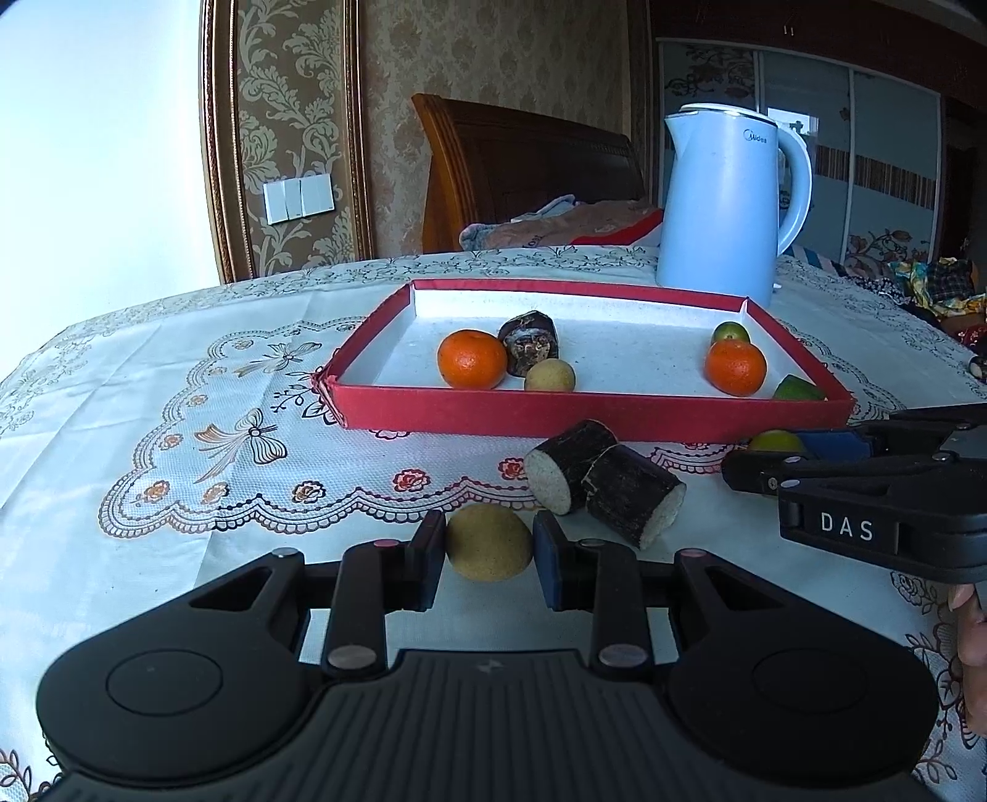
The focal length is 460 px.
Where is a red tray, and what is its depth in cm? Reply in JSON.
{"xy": [635, 346], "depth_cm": 35.3}
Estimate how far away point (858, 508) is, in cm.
9.5
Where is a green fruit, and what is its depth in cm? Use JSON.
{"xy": [793, 388], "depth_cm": 24.0}
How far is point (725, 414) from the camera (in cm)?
22.9
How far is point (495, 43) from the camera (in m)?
1.263
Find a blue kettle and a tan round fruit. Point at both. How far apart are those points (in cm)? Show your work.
Blue kettle: at (725, 240), depth ≈ 43.5 cm
Tan round fruit: at (488, 544), depth ≈ 14.2 cm
Offset in the image plane ≈ 34.5 cm
Depth offset = 43.5 − 14.2 = 29.3 cm
Total distance = √(offset in the image plane² + depth offset²) = √(34.5² + 29.3²) = 45.3 cm
